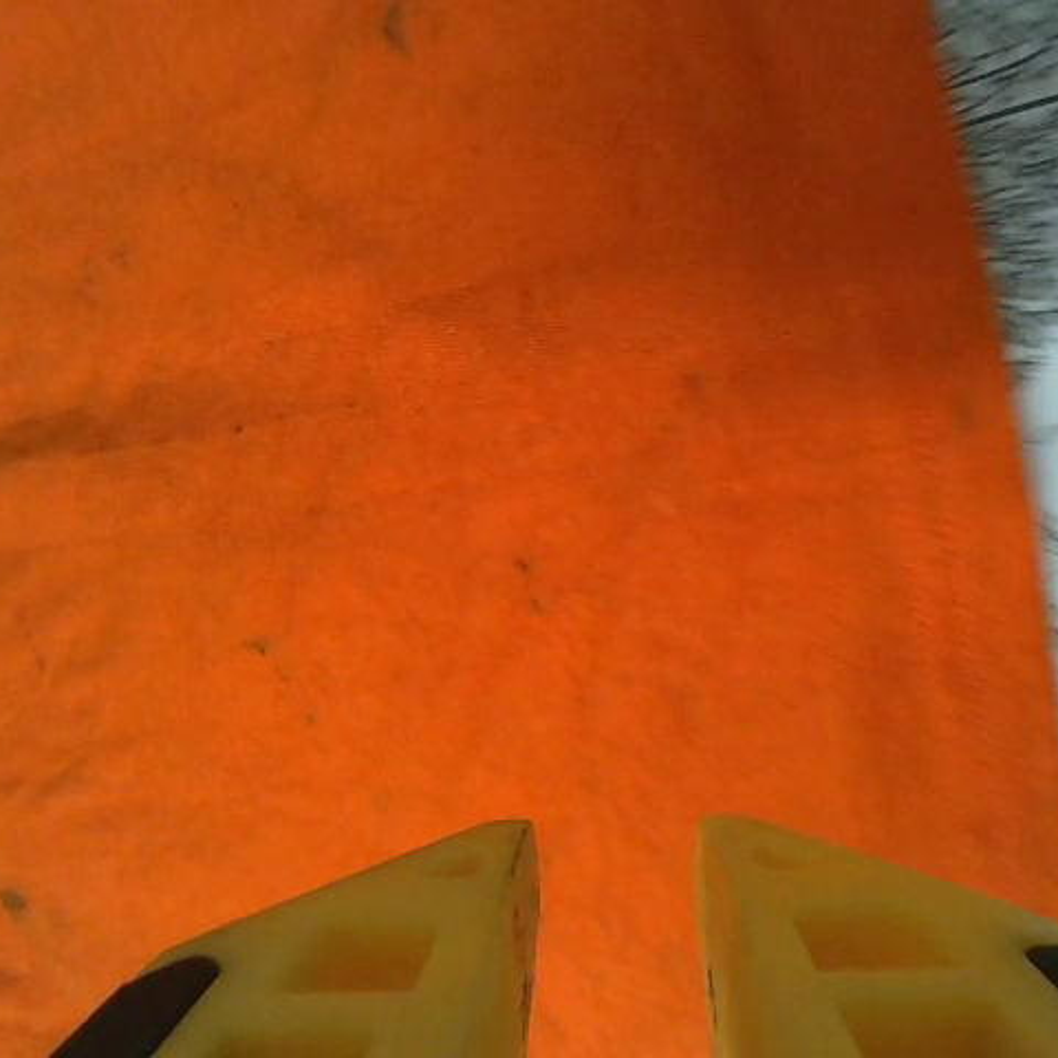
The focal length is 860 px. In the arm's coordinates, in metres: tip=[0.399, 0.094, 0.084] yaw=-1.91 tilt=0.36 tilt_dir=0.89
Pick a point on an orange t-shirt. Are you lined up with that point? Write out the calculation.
Orange t-shirt: pixel (444, 441)
Where the gripper would land: (736, 611)
Error right in the image ~ -0.056 m
Error up in the image ~ 0.028 m
Image right, in the arm's axes = (cos(yaw), sin(yaw)) = (cos(-1.91), sin(-1.91)) = (-0.333, -0.943)
Image up, in the arm's axes = (-sin(yaw), cos(yaw)) = (0.943, -0.333)
Move = error right * image right + error up * image up = -0.056 * (-0.333, -0.943) + 0.028 * (0.943, -0.333) = (0.045, 0.043) m
Target = tip + move = (0.399, 0.094) + (0.045, 0.043) = (0.444, 0.137) m
Length of the move = sqrt(0.045**2 + 0.043**2) = 0.062 m
Lined up (within 0.02 m)? 0.062 >= 0.02, so no
